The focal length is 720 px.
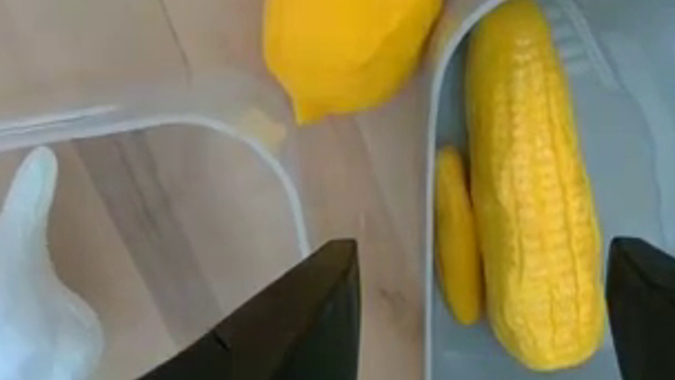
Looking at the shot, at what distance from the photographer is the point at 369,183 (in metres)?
0.241

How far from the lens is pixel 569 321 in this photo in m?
0.216

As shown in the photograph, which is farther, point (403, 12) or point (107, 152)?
point (107, 152)

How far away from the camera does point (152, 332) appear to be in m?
0.262

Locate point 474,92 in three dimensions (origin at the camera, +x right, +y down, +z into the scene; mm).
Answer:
(41, -29, 211)

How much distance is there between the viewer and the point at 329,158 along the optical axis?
238 millimetres

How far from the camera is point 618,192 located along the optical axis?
0.786 feet

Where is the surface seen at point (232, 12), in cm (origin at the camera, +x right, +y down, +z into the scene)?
(-3.2, -5.4, 22.0)

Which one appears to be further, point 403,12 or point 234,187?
point 234,187

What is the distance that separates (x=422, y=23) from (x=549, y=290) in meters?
0.089

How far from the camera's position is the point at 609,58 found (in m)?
0.222

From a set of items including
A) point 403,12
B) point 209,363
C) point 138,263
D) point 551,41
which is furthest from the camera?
point 138,263

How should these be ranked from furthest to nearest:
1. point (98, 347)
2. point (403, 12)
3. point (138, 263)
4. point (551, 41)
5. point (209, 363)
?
1. point (138, 263)
2. point (98, 347)
3. point (551, 41)
4. point (403, 12)
5. point (209, 363)

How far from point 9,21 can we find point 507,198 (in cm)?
15.7

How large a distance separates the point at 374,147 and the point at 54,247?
111 millimetres

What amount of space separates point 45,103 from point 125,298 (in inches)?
2.81

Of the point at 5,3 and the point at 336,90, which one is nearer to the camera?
the point at 336,90

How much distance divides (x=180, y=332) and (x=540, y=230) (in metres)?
0.132

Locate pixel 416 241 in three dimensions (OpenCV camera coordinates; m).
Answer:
(0.028, 0.018, 0.249)

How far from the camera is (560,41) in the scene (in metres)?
0.220

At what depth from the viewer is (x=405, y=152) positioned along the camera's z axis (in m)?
0.237

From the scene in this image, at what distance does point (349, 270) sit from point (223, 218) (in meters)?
0.156

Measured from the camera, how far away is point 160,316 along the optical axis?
10.24 inches
